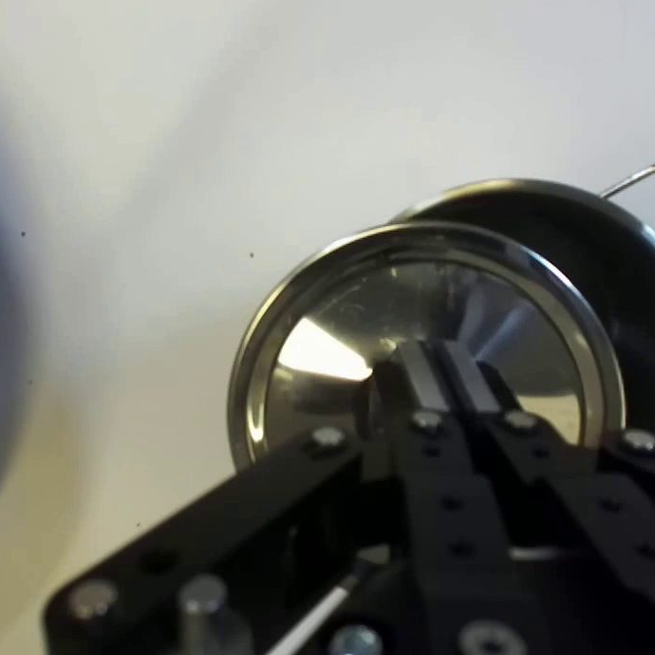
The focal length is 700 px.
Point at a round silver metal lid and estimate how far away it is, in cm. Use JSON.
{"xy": [433, 281], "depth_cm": 17.9}
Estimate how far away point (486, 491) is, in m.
0.101
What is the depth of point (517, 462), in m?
0.119
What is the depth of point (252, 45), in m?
0.249
